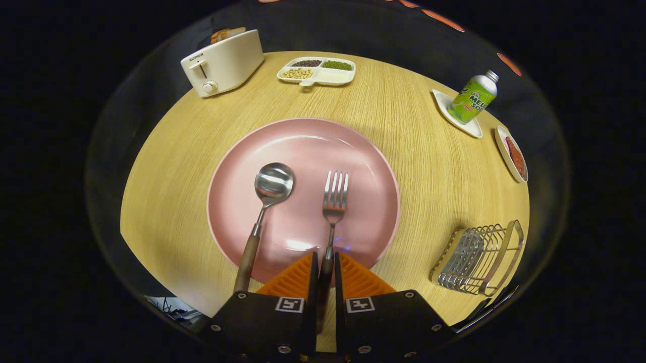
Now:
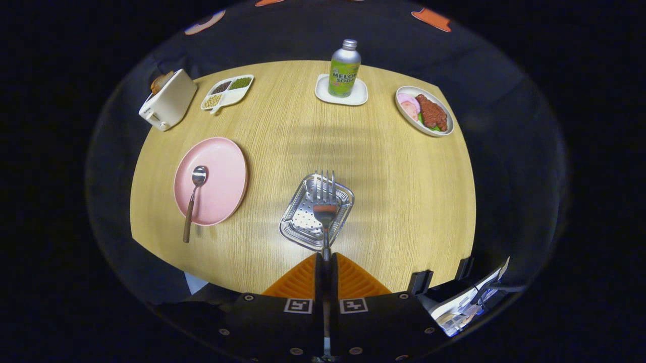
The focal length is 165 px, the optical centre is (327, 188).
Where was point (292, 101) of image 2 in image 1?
[418, 110]
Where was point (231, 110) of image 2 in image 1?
[331, 92]
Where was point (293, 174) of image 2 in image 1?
[441, 211]
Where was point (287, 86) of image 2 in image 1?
[403, 90]
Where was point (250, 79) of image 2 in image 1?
[350, 65]
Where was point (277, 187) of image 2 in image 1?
[422, 229]
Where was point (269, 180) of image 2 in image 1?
[412, 216]
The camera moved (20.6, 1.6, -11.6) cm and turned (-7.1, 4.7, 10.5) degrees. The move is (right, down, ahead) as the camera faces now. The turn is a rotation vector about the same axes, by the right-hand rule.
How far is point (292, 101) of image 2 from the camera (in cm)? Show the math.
Same point in image 1: (418, 110)
Lens distortion: too large to triangulate
Depth: about 35.5 cm
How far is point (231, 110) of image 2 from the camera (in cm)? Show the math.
Same point in image 1: (331, 92)
Lens distortion: too large to triangulate
Depth: about 33.9 cm
